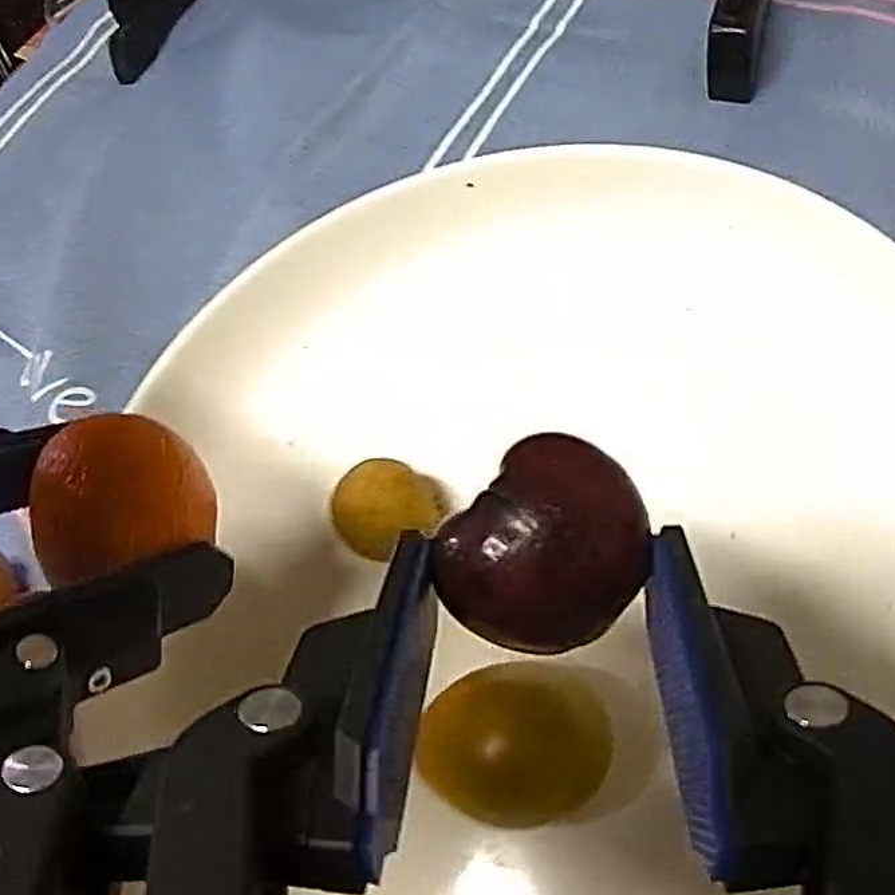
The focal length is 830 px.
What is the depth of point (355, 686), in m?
0.083
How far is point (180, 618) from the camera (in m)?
0.138
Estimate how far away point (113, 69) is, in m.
0.408
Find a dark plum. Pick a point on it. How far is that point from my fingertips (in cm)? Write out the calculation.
Where the fingertips would meet: at (553, 571), depth ≈ 12.9 cm
Dark plum: at (541, 543), depth ≈ 10.7 cm
Forward = object depth - fingertip depth = 10.7 - 12.9 = -2.2 cm
Right of the fingertips ≈ -0.2 cm
Down from the fingertips ≈ -1.0 cm
Straight-line distance = √(forward² + right² + down²) = √((-2.2)² + (-0.2)² + (-1.0)²) = 2.4 cm
